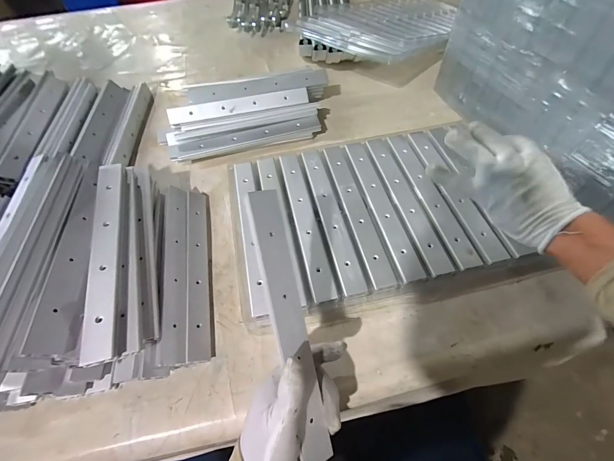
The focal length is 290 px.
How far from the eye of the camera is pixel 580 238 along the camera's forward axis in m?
0.30

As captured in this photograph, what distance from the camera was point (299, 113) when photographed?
0.53m

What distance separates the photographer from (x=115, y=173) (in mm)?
387

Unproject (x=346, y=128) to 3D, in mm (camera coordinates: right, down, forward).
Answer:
(79, -200, 566)

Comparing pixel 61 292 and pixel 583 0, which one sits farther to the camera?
pixel 583 0

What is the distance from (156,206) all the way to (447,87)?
0.58 meters

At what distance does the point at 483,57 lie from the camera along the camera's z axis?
0.48m

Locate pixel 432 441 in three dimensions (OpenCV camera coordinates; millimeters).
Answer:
(187, 314, 427)

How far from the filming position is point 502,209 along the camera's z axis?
0.35 meters

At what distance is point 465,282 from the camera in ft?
1.26

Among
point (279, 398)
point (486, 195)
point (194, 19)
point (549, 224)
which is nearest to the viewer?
point (279, 398)

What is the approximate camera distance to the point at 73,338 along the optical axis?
11.07 inches

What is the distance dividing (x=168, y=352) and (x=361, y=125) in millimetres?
505

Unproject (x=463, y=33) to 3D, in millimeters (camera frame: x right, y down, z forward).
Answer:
(272, -343, 500)

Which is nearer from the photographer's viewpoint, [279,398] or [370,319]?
[279,398]

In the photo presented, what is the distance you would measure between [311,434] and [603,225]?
1.176 ft

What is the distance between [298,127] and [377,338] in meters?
0.38

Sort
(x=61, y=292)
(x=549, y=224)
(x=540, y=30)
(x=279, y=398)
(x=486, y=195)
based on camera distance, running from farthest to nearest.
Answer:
(x=540, y=30) > (x=486, y=195) > (x=549, y=224) > (x=61, y=292) > (x=279, y=398)

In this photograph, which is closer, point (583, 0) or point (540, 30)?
point (583, 0)

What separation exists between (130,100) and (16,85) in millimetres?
166

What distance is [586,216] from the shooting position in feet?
1.01

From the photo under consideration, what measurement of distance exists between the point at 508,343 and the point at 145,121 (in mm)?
698

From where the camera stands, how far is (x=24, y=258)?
0.964 feet
